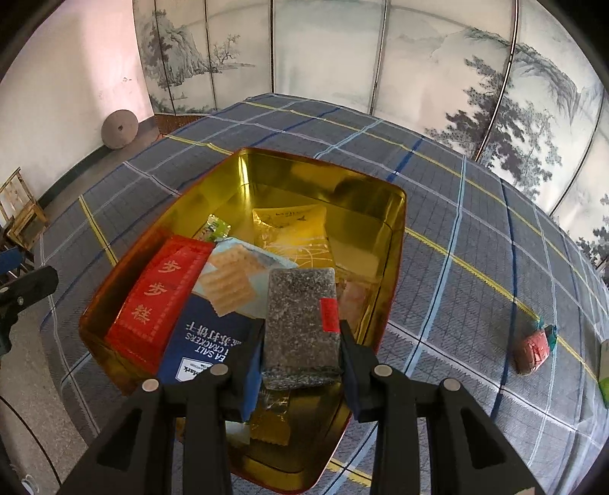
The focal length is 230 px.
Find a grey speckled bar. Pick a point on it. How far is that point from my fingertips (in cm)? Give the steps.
Where the fingertips would meet: at (301, 327), depth ≈ 12.9 cm
Grey speckled bar: at (301, 337), depth ≈ 9.8 cm
Ahead = object depth − fingertip depth = 9.8 − 12.9 = -3.1 cm
Right of the fingertips ≈ -0.1 cm
Down from the fingertips ≈ -0.4 cm
Straight-line distance = √(ahead² + right² + down²) = √((-3.1)² + (-0.1)² + (-0.4)²) = 3.1 cm
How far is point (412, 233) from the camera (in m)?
0.225
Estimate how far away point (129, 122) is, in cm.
173.3
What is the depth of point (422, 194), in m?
0.270
